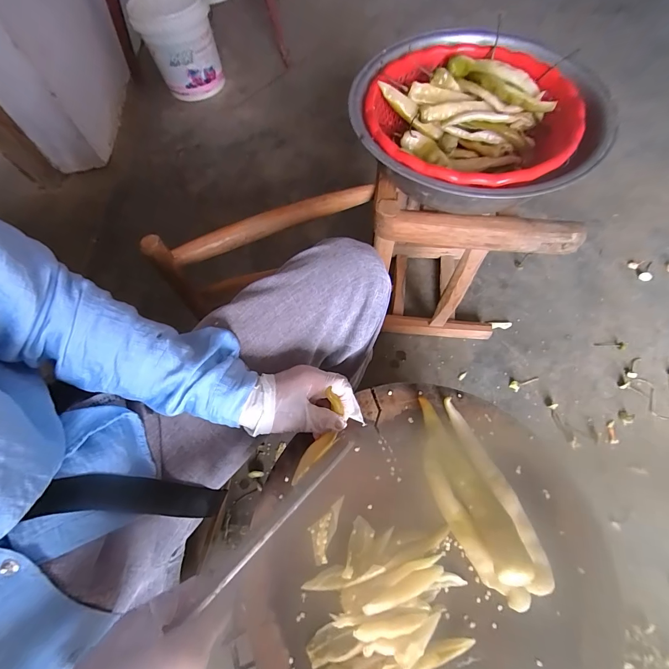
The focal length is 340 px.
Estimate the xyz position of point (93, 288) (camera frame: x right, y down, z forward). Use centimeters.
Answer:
(-22.1, -4.2, 31.0)

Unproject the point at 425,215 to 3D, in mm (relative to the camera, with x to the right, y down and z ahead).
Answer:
(142, -186, 529)

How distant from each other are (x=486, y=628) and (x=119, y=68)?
1669mm

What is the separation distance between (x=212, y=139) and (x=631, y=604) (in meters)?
1.626

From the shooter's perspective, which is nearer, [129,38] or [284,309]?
[284,309]

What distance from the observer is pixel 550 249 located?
0.516m

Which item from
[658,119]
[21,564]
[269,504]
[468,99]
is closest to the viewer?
[21,564]

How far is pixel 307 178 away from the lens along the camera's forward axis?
108.5 cm

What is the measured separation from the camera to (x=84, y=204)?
1076mm

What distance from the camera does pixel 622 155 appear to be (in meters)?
1.170

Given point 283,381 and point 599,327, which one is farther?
point 599,327

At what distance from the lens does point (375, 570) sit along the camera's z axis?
12.34 inches

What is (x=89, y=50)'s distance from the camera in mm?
977

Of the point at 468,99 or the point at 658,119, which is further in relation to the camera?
the point at 658,119

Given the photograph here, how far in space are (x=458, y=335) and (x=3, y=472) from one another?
0.801 metres

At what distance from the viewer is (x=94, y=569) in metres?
0.283

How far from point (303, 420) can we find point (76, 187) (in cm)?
123.1

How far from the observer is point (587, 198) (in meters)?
1.080

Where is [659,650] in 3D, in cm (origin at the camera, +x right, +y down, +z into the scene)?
(54.8, 53.2, 56.9)

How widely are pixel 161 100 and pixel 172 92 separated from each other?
0.168ft

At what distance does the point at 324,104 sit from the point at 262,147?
0.310 m

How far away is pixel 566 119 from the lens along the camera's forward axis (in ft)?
1.592

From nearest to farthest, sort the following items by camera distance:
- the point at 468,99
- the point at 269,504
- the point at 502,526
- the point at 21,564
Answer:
the point at 21,564 < the point at 502,526 < the point at 269,504 < the point at 468,99
